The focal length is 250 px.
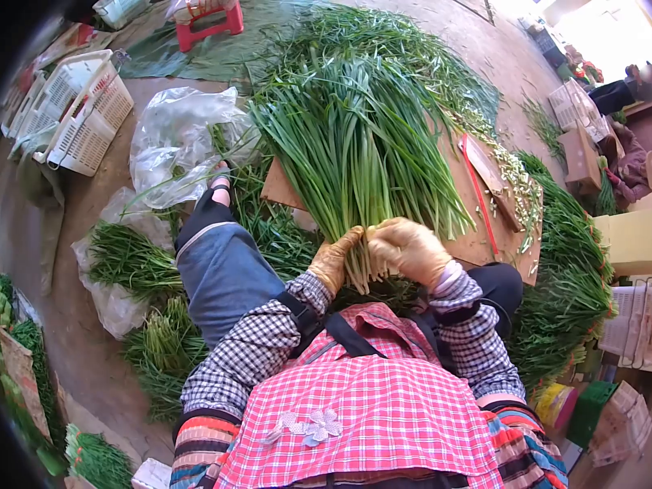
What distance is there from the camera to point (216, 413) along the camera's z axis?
217mm

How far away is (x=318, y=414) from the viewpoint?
0.605 ft

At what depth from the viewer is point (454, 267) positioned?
31.2 centimetres

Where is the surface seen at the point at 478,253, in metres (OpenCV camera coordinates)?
(0.356, 0.020, 0.509)

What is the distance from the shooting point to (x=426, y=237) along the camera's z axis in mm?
327

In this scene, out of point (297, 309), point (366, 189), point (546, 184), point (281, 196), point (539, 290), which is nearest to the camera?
point (297, 309)

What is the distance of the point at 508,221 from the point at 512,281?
18.4 centimetres

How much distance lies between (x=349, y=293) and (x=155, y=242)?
27.05 inches

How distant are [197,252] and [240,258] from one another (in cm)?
7.0

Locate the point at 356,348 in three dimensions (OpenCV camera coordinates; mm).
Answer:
(39, 138, 311)

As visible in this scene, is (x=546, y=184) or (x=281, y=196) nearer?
(x=281, y=196)

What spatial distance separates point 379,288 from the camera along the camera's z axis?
703mm

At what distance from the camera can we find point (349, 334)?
32.7 centimetres

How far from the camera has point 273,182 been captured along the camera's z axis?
443mm

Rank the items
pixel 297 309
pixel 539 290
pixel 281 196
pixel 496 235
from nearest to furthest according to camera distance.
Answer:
pixel 297 309, pixel 281 196, pixel 496 235, pixel 539 290

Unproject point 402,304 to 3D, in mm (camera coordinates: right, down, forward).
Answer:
(234, 186, 731)

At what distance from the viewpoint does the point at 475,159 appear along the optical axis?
0.53m

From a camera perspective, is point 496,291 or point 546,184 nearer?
point 496,291

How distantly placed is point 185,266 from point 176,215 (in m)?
0.53

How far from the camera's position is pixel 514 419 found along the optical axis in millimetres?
154

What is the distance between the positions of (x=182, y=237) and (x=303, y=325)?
239mm

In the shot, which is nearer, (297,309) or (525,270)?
(297,309)

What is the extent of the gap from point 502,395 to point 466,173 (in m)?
0.49
